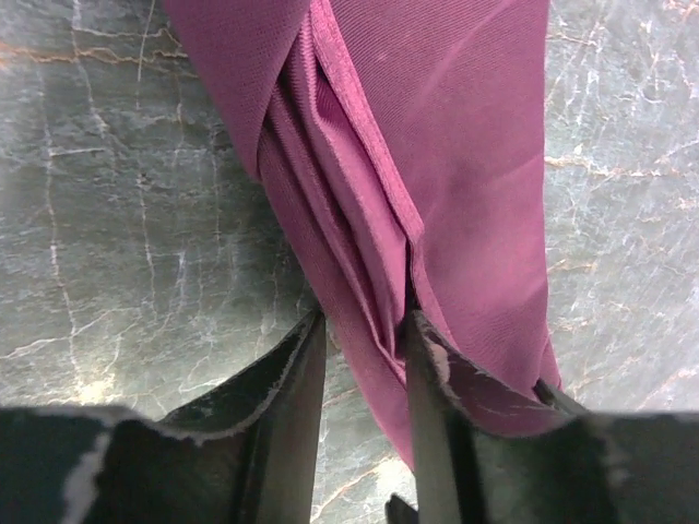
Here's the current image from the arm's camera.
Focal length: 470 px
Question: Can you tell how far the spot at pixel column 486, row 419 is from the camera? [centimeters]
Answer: ~6.9 centimeters

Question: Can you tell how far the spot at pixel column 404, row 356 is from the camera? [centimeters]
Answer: ~14.7 centimeters

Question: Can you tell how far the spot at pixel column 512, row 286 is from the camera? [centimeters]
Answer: ~17.3 centimeters

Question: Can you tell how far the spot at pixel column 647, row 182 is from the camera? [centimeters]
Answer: ~22.2 centimeters

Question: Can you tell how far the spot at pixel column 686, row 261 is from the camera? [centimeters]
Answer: ~29.8 centimeters

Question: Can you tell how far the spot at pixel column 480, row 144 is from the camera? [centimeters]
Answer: ~14.1 centimeters

